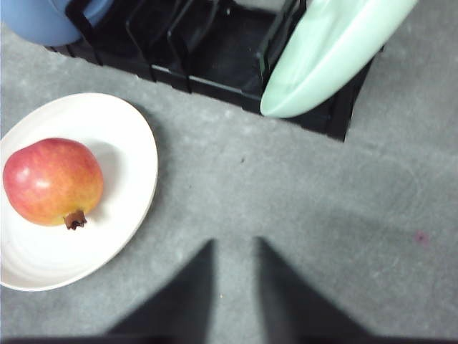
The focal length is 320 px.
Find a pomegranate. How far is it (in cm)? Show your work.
Pixel: (53, 179)
Endpoints: (46, 225), (59, 138)
Apparent size = √((59 − 46)² + (225 − 138)²) = 88 px
True size ≈ 7.6 cm
Distance from the camera = focal length × true size / apparent size = 320 × 7.6 / 88 = 27.6 cm
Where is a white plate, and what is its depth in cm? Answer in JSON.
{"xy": [44, 258], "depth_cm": 30.8}
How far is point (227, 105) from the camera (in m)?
0.337
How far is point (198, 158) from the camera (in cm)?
32.0
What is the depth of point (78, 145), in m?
0.290
